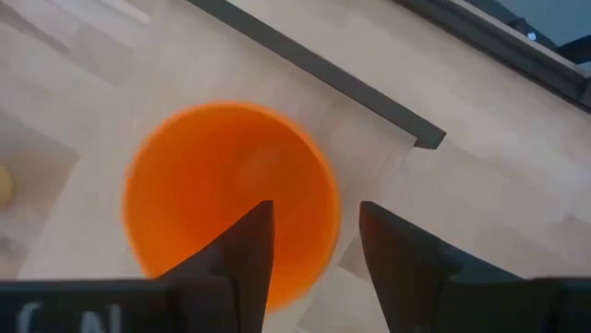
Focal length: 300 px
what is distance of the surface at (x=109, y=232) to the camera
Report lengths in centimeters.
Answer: 22.0cm
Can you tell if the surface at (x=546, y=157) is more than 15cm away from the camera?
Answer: yes
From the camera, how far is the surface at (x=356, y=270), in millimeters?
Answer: 355mm
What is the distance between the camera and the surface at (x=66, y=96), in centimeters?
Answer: 36.4cm
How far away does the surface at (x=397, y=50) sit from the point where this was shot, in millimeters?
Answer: 334mm
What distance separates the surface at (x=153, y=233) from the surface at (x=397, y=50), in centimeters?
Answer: 31.2cm
